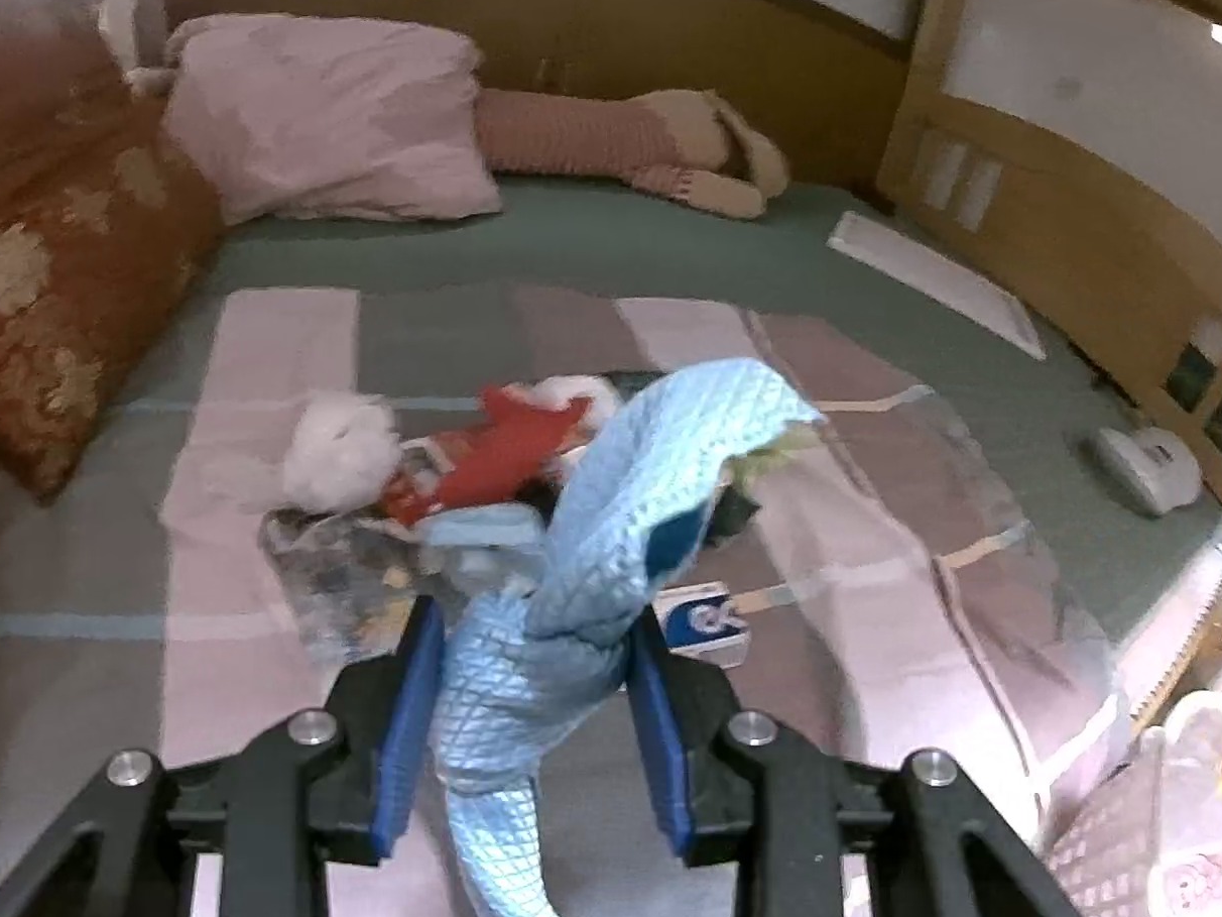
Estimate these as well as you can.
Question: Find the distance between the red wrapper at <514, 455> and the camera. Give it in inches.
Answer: Roughly 13.2 in.

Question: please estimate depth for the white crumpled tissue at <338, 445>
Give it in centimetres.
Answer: 33.9 cm from the camera.

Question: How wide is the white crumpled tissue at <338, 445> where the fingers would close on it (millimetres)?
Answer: 69 mm or so.

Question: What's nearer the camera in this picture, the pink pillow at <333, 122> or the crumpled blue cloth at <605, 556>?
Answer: Should be the crumpled blue cloth.

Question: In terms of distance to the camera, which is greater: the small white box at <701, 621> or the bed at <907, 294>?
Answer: The bed is the farther one.

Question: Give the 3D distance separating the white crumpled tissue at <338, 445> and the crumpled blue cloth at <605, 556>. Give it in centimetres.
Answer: Roughly 26.7 cm.

